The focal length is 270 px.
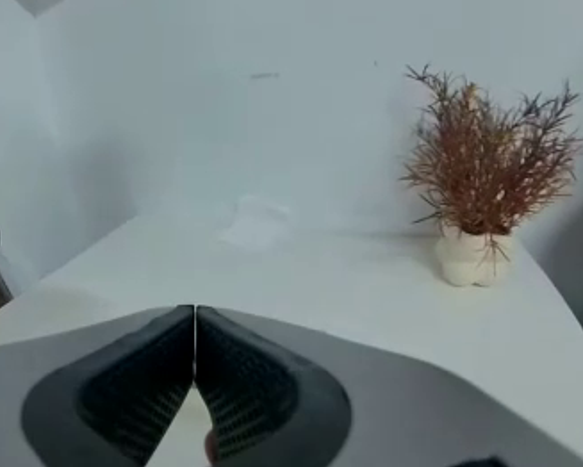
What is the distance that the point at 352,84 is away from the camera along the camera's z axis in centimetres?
37.7

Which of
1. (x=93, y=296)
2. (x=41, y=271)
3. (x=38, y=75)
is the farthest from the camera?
(x=41, y=271)

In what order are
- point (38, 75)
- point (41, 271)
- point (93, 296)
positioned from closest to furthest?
point (93, 296), point (38, 75), point (41, 271)

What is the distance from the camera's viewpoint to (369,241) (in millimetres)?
486

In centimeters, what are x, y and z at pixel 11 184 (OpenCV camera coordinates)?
(-63.2, -8.0, 39.7)

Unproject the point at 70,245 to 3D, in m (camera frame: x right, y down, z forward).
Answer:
(-0.596, 0.063, 0.589)

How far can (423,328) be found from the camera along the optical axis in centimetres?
32.9

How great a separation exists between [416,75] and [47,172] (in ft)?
2.678

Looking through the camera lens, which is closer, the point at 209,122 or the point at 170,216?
the point at 209,122

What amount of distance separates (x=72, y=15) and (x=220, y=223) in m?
0.585

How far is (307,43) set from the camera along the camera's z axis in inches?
13.82

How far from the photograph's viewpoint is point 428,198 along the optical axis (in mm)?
449

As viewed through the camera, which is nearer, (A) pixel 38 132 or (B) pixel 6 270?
(A) pixel 38 132

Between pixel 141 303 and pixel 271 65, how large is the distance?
16.30 inches

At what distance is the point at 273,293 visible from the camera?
1.264ft

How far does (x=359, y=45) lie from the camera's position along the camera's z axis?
13.62 inches

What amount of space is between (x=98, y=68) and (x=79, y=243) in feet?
1.636

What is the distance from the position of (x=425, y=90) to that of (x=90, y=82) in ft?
2.129

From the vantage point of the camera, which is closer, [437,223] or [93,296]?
[93,296]

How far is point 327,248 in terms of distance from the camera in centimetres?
47.3

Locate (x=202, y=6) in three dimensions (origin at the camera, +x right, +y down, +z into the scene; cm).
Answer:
(-12.4, -37.1, 32.5)

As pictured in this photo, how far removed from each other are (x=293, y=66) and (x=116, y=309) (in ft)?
1.474

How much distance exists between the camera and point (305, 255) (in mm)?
459
